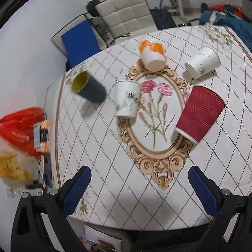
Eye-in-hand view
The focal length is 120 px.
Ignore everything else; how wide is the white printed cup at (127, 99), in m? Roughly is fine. 0.06 m.
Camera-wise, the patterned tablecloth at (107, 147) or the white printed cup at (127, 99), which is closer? The white printed cup.
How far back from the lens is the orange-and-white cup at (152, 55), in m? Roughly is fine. 0.27 m.
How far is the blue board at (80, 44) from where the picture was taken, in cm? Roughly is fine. 70 cm.
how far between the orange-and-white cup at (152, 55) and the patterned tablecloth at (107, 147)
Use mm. 287 mm.
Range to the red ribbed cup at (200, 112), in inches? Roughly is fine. 8 in.
